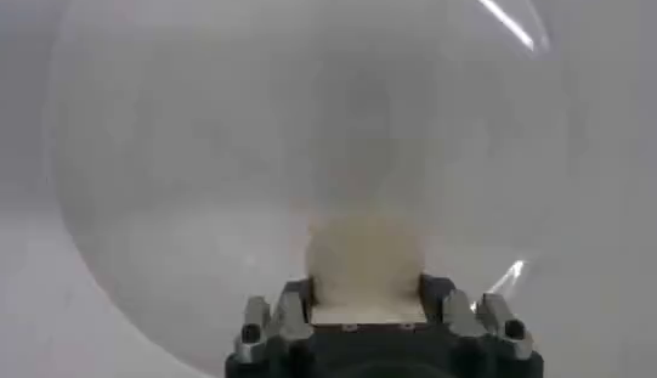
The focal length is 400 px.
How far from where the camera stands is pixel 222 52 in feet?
0.784

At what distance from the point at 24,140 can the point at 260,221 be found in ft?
0.455

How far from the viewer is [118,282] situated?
0.768 feet

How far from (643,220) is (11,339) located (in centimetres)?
44.3

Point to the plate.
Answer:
(202,146)

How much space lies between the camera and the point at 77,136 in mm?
220

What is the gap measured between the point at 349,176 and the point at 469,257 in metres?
0.105

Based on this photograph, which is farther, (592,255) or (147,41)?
(592,255)

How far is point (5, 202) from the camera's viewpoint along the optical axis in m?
0.231

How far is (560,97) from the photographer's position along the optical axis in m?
0.273

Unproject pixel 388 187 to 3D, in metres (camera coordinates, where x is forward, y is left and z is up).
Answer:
(0.261, -0.040, 0.001)

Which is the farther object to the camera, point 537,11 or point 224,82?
point 537,11

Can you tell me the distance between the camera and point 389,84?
0.257 meters

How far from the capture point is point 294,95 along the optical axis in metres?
0.248

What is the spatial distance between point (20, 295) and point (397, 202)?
231 millimetres

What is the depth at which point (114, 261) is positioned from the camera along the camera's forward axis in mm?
233

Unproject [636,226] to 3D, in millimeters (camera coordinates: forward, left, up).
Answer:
(300, -247, -30)

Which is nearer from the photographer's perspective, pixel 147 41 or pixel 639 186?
pixel 147 41
